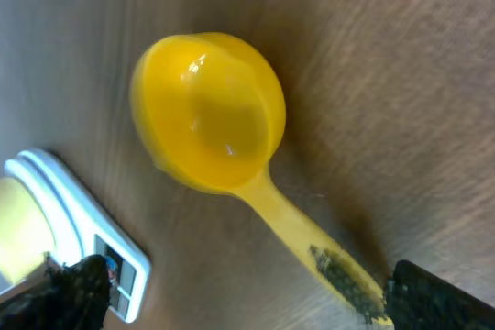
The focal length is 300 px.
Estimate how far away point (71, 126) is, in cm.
27.7
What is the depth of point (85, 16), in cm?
19.6
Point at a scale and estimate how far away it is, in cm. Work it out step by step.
Pixel: (88, 235)
Edges: (11, 159), (141, 303)
Apparent span = sqrt((141 - 11)^2 + (303 - 159)^2) = 194 px
True span: about 20.8 cm
Distance from the camera = focal length * true span / apparent span = 300 * 20.8 / 194 = 32.2 cm
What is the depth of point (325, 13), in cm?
10.6
